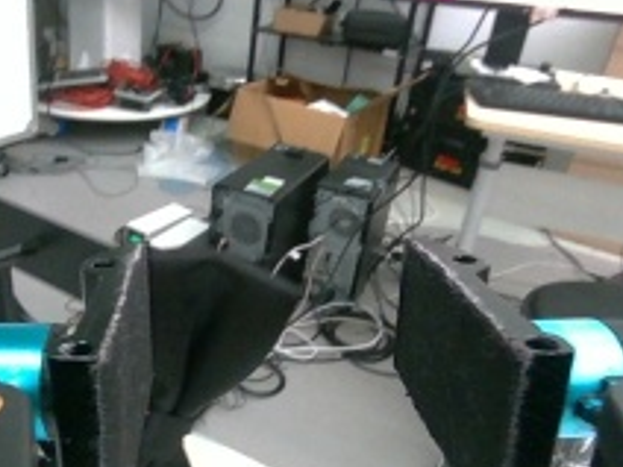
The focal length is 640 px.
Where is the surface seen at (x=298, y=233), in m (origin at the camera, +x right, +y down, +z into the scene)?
(-0.040, 0.002, 1.661)

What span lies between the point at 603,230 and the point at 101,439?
6.010ft

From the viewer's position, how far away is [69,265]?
0.205 metres

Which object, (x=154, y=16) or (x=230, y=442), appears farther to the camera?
(x=154, y=16)

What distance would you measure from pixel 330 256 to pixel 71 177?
1.108 meters

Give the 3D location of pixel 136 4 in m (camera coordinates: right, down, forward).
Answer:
(-0.791, -1.033, 2.844)

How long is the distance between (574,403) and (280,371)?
1495 millimetres

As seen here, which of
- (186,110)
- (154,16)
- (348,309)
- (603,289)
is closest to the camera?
(603,289)

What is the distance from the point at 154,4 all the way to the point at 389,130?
141.7cm

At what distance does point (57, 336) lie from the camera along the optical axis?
78mm

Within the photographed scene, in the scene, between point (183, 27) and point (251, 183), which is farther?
point (183, 27)

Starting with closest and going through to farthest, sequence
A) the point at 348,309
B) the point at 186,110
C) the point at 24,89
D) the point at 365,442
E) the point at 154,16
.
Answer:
the point at 365,442 → the point at 348,309 → the point at 24,89 → the point at 186,110 → the point at 154,16

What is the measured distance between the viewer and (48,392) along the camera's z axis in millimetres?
73

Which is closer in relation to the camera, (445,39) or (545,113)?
(545,113)

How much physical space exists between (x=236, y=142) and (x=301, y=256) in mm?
1019

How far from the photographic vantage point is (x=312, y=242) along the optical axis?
1669 mm

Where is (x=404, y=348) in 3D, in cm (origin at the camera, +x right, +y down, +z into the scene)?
(1.7, 2.1, 12.1)

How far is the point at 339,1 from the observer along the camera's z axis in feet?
10.192

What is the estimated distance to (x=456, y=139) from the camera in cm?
283.4

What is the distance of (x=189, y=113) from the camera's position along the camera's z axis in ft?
9.830

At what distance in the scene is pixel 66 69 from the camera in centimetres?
277.8

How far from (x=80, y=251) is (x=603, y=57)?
2662mm

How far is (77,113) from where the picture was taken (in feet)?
8.208
